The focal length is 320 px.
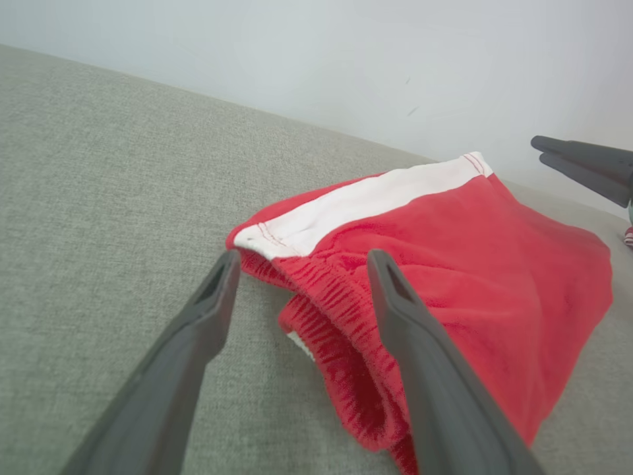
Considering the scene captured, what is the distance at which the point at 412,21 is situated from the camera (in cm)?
41.1

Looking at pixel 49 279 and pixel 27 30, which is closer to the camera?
pixel 49 279

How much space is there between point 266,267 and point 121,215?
0.08m

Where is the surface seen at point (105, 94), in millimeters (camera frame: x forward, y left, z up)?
(218, 150, 103)

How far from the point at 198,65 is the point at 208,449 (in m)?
0.43

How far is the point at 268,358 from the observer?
12.9 centimetres

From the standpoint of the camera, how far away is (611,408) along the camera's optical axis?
0.20 meters

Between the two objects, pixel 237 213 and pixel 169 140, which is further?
pixel 169 140

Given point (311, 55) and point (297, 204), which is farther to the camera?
point (311, 55)

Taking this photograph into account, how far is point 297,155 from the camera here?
0.26 meters

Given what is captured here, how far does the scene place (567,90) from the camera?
516 mm

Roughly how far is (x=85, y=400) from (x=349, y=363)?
0.09 metres

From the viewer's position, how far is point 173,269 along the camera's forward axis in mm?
140

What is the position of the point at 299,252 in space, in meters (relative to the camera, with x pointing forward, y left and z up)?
(0.139, 0.007, -0.006)

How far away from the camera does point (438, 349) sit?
0.07m

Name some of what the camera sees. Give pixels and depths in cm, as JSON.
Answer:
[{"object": "gathered elastic waistband", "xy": [332, 310], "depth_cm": 11.6}, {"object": "plain pale wall", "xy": [339, 53], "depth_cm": 42.1}]

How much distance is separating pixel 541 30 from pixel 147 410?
606 millimetres

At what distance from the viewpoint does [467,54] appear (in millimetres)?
451
